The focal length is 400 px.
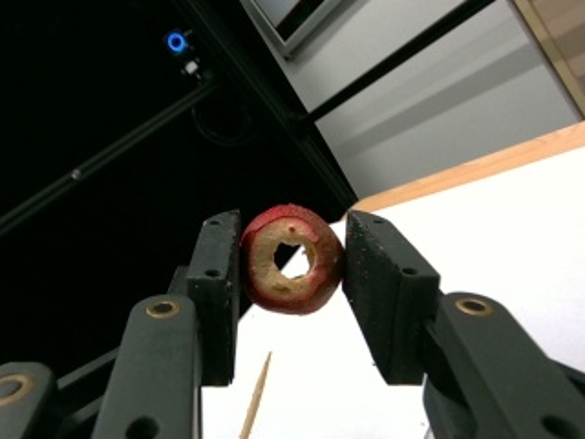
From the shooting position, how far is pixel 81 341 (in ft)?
3.54

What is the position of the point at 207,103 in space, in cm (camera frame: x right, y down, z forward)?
(-31.6, -43.0, 144.8)

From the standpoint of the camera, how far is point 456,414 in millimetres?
63

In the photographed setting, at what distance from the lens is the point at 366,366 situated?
283mm

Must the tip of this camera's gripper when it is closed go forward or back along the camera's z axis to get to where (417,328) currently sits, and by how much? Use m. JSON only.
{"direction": "back", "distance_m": 0.038}

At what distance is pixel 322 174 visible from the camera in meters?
1.50

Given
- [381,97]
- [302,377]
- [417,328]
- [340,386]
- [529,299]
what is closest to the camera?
[417,328]

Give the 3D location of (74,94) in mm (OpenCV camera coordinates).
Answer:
(-677, -389, 1172)

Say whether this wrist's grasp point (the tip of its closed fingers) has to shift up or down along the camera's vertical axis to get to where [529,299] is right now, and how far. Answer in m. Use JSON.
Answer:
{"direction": "down", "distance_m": 0.040}

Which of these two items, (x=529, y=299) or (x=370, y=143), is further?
(x=370, y=143)

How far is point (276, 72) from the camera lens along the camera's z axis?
1476mm

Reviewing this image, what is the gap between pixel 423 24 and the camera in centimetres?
133.3

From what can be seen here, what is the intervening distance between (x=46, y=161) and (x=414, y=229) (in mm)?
1096

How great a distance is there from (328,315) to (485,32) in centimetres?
126.4

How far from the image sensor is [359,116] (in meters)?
1.67

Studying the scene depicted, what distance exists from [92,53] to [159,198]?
51.3cm

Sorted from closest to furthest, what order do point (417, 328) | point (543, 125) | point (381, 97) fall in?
point (417, 328) < point (543, 125) < point (381, 97)

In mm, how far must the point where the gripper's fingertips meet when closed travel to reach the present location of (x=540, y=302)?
191

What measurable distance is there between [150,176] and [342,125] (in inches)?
33.88

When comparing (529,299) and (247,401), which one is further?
(247,401)

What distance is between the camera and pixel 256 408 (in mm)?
325

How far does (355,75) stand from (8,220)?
1.27 m

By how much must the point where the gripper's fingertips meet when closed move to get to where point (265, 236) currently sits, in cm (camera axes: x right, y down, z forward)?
(-0.5, -0.3, -2.4)

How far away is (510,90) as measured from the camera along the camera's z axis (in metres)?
1.33

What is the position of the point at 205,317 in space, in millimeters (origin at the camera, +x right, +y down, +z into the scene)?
(-16, 18, 72)

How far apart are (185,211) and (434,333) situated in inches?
51.91
